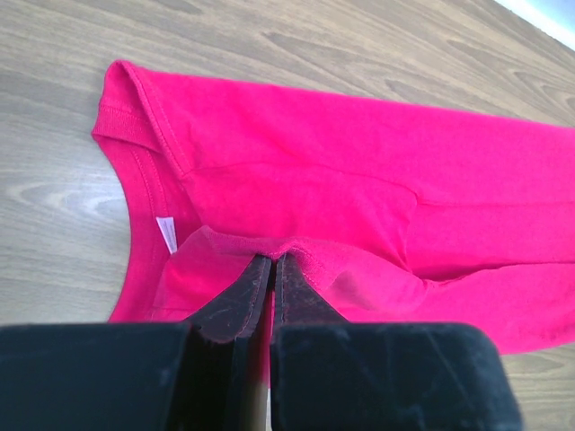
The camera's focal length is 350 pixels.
I'd like the distance from the camera to the white label at pixel x=167, y=234. I need it in cm. Answer: Approx. 24.7 cm.
I'd like the distance from the camera to pixel x=397, y=57. I need it in cm. Answer: Approx. 33.4 cm.
I'd like the distance from the camera to pixel x=44, y=243. I need it in cm. Answer: Approx. 23.5 cm.
I'd like the distance from the camera to pixel x=402, y=319. I need it in cm. Answer: Approx. 32.7 cm.
